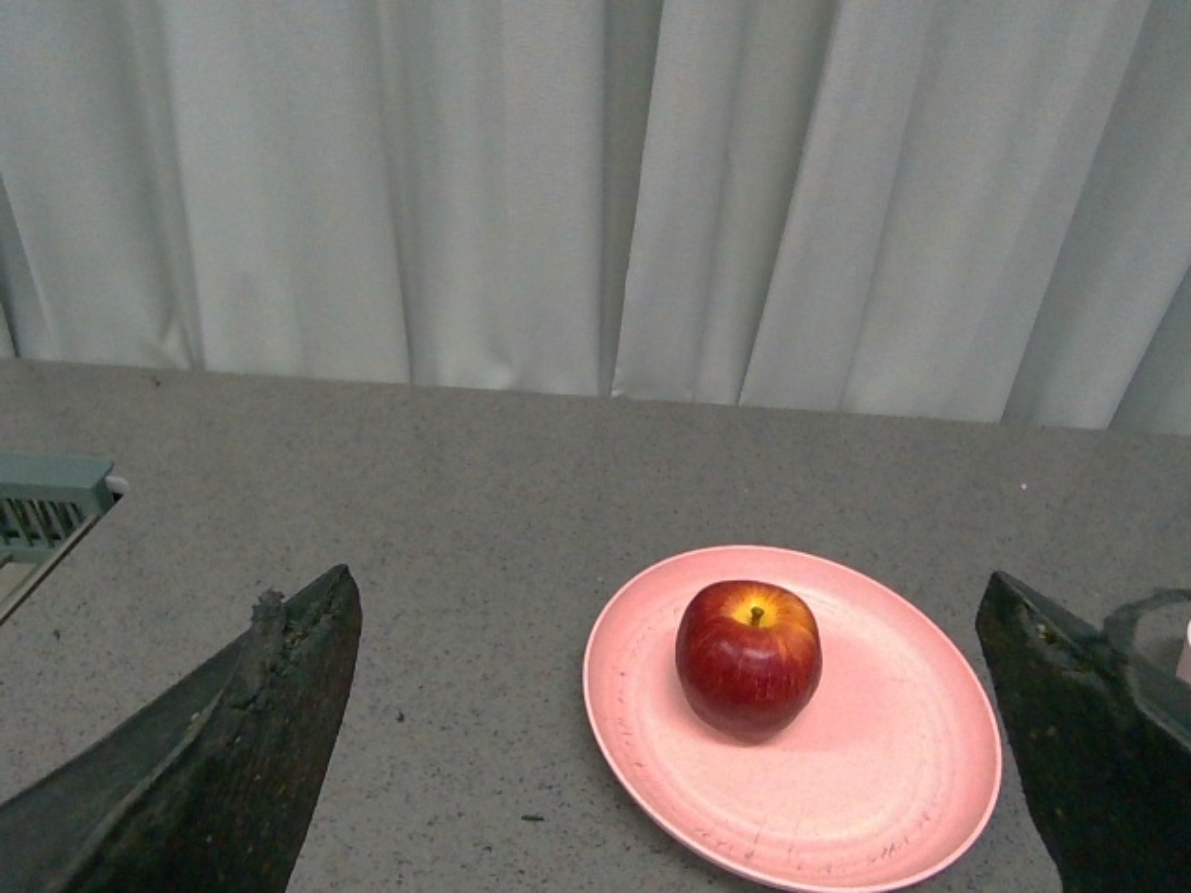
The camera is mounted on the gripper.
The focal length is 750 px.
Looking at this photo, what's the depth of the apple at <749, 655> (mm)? Depth: 372 mm.
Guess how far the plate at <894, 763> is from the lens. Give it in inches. Roughly 15.7 in.
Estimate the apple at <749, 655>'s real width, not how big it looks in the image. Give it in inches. Somewhere near 2.9 in.
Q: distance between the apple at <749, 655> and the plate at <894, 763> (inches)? I get 4.3 in.
